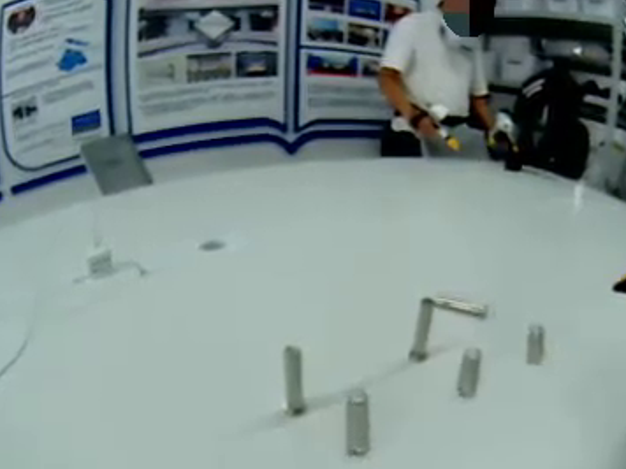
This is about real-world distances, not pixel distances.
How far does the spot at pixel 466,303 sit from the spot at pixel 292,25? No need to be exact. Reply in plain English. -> Close to 90 inches.
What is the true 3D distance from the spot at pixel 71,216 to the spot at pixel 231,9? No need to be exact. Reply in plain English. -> I get 68 inches.
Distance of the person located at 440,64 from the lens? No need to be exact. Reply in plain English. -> Depth: 58 inches.
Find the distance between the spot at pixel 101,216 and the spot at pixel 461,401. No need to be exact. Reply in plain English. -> 32 inches or so.
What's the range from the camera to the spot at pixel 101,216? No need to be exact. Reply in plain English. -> The camera is 30 inches from the spot at pixel 101,216.
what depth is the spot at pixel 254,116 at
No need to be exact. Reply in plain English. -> Roughly 89 inches from the viewpoint.
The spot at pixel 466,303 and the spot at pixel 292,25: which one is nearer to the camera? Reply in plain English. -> The closer one is the spot at pixel 466,303.
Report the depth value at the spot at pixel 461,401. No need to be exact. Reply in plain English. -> Looks like 10 inches.
